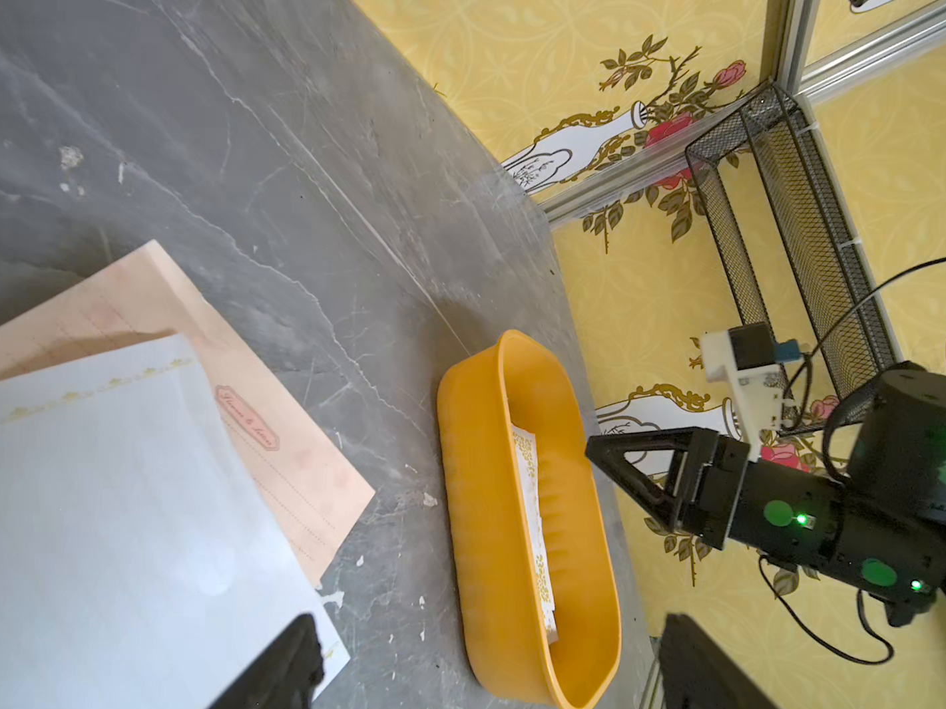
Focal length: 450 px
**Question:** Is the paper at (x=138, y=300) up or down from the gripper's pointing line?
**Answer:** Up

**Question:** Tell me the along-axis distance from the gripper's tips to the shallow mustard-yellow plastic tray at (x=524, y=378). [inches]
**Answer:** Approximately 11.4 inches

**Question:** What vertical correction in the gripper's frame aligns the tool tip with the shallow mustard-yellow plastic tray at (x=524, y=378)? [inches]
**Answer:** 3.2 inches down

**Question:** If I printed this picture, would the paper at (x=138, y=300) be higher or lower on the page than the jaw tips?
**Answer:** Higher

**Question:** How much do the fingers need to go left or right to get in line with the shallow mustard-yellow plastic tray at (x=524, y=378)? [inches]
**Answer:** 1.3 inches right

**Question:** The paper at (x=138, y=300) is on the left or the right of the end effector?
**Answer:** Left

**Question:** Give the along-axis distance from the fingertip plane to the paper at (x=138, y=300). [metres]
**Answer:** Approximately 0.091 metres

